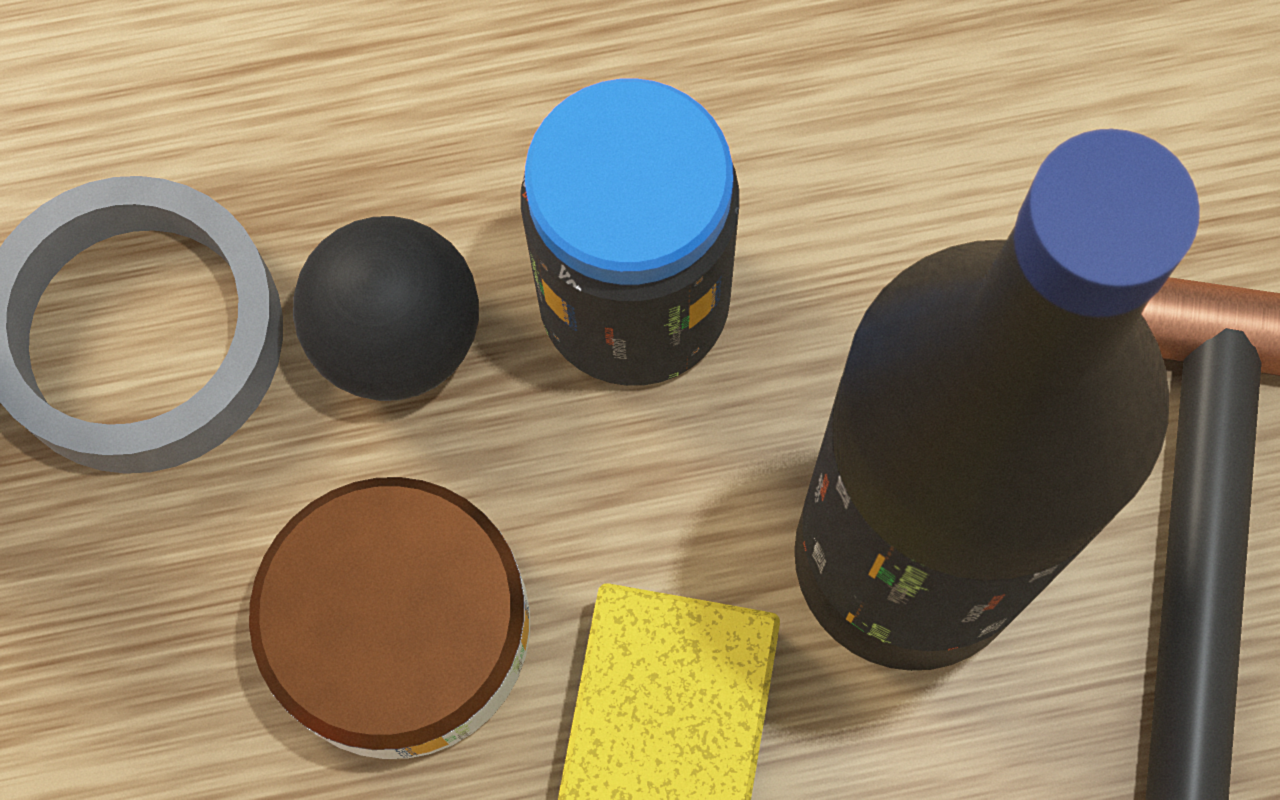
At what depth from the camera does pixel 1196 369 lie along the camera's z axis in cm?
63.1

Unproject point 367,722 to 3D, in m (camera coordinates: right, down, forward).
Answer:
(-0.082, 0.097, 0.588)

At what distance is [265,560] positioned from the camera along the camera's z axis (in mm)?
605

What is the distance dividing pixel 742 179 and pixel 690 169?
0.121 metres

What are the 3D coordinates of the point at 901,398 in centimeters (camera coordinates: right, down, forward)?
(5.8, 0.0, 43.5)

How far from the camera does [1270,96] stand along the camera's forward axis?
0.680m

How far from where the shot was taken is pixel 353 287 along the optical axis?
23.71 inches

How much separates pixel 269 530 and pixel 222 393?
0.048m

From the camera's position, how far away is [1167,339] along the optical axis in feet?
2.078

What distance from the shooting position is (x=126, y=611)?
634mm

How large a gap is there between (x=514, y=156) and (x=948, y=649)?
0.750ft

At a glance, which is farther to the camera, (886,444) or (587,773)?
(587,773)

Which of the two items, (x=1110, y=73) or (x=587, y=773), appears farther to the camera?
(x=1110, y=73)

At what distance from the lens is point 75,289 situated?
666 mm

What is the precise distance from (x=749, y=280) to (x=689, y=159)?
0.371 ft

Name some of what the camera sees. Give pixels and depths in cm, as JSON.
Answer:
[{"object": "jar", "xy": [631, 230], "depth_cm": 55.1}, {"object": "can", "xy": [390, 618], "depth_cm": 59.7}]

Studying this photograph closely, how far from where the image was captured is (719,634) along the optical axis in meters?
0.602

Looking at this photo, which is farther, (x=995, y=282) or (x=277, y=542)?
(x=277, y=542)
